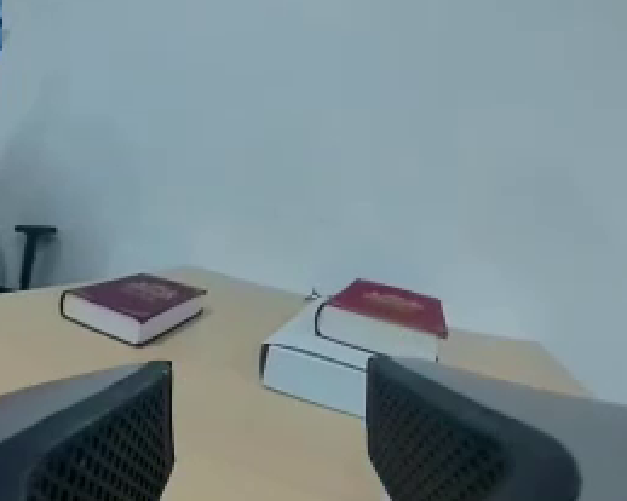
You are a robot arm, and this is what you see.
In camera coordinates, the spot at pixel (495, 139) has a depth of 85.7cm.
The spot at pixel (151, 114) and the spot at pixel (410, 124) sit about 81.6cm from each other.
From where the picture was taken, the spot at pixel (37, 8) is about 119.2cm away.
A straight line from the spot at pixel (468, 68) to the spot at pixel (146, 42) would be 105.3cm long.
